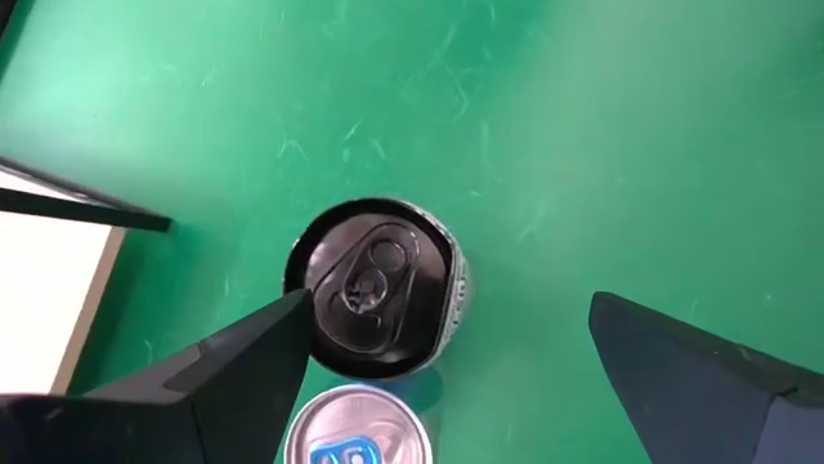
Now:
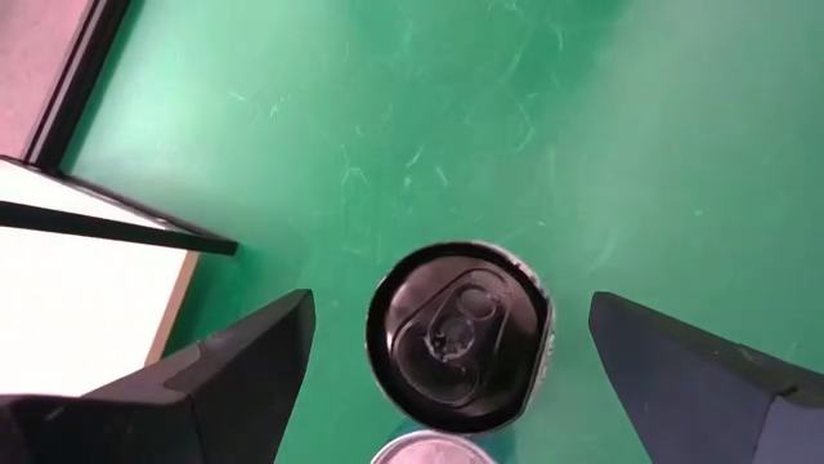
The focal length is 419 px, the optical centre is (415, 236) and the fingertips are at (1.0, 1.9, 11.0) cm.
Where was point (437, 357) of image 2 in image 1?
[353, 310]
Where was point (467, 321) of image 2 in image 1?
[380, 273]
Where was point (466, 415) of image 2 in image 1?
[383, 362]
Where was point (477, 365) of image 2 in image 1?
[390, 314]
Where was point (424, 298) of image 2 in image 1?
[338, 255]
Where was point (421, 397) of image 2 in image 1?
[341, 349]
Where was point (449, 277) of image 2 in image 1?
[361, 233]
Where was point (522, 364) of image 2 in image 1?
[431, 307]
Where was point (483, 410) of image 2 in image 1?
[398, 356]
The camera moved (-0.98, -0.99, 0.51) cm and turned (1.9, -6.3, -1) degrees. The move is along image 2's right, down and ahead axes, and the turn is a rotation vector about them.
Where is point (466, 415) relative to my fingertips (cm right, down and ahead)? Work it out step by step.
Same point in image 1: (383, 362)
Lens distortion: small
Corrected for the turn = (383, 362) rotated by (-1.9, 6.3, 1) degrees = (427, 377)
Shift in x = 427 - 466 = -39 px
Pixels from centre = 427 - 415 = 12 px
Depth = (focal length * move right - pixels from centre * move ahead) / shift = (419 * (-0.98) - 12 * 0.51) / (-39) = (-410.62 - 6.12) / (-39) = -416.74 / (-39) = 10.7 cm
Right of the camera = (x - centre x) * depth / focal length = (466 - 415) * 10.7 / 419 = 1.3 cm
Down from the camera = (y - centre y) * depth / focal length = (415 - 236) * 10.7 / 419 = 4.6 cm
Offset = (right, down, depth) - fingertips = (1.3, 4.6, 10.7) - (1.0, 1.9, 11.0) = (0.3, 2.7, -0.3) cm
Between the fingers? no
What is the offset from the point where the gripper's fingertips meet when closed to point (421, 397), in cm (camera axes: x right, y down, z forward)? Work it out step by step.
Same point in image 1: (341, 349)
Lens distortion: small
Corrected for the turn = (341, 349) rotated by (-1.9, 6.3, 1) degrees = (385, 362)
Shift in x = 385 - 421 = -36 px
Pixels from centre = 385 - 415 = -30 px
Depth = (focal length * move right - pixels from centre * move ahead) / shift = (419 * (-0.98) - (-30) * 0.51) / (-36) = (-410.62 - (-15.3)) / (-36) = -395.32 / (-36) = 11.0 cm
Right of the camera = (x - centre x) * depth / focal length = (421 - 415) * 11.0 / 419 = 0.2 cm
Down from the camera = (y - centre y) * depth / focal length = (397 - 236) * 11.0 / 419 = 4.2 cm
Offset = (right, down, depth) - fingertips = (0.2, 4.2, 11.0) - (1.0, 1.9, 11.0) = (-0.8, 2.3, 0.0) cm
Between the fingers? no
